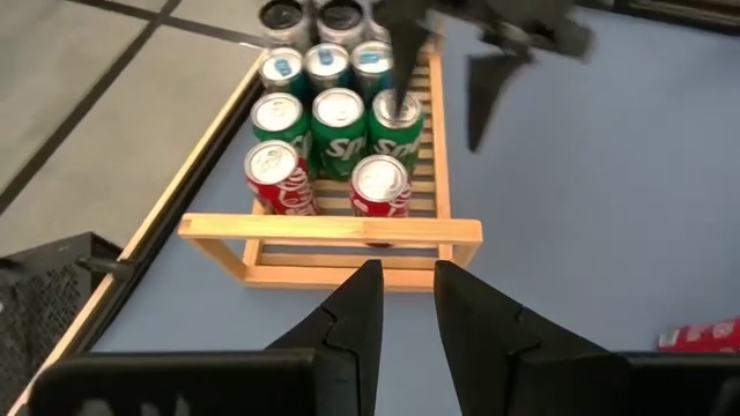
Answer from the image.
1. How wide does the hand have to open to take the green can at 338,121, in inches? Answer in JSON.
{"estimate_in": 2.3}
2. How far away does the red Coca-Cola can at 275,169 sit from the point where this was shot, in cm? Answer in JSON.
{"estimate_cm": 38.8}
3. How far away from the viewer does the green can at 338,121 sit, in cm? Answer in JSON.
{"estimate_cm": 41.1}
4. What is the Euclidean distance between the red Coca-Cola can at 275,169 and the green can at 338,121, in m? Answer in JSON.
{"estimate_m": 0.086}
